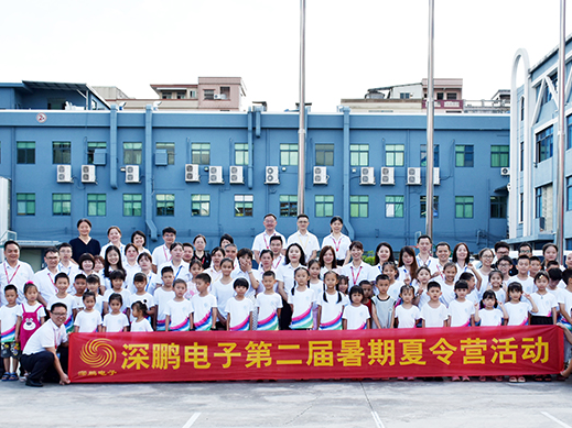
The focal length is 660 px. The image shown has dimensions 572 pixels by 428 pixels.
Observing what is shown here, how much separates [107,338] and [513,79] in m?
29.5

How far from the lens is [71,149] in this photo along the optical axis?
36.5m

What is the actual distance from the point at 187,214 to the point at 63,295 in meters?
27.4

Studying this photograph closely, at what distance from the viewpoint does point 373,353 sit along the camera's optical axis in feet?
27.1

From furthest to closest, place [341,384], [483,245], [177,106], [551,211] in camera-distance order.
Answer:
[177,106]
[483,245]
[551,211]
[341,384]

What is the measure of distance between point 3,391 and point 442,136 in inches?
1220

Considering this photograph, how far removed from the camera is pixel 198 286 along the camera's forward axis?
28.1ft

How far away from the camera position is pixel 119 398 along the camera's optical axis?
744cm

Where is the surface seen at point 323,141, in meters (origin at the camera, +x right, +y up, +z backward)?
(2.02, 3.92, -35.72)

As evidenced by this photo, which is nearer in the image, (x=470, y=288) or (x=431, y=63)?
(x=470, y=288)

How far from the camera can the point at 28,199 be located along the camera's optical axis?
3658 cm

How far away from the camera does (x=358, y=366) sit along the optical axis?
325 inches

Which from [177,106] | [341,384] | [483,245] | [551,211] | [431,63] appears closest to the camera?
[341,384]

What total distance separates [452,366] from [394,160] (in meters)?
28.3

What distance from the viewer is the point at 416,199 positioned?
35671 millimetres

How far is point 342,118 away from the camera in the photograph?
35545mm

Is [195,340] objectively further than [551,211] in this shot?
No

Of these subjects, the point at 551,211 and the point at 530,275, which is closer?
the point at 530,275

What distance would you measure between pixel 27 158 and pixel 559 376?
111 feet

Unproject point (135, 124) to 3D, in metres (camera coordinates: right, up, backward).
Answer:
(-8.08, 4.79, -36.15)

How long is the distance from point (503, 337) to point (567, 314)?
1.00 m

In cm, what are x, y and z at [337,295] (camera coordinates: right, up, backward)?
(68, -106, -865)

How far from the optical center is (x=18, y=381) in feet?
28.2
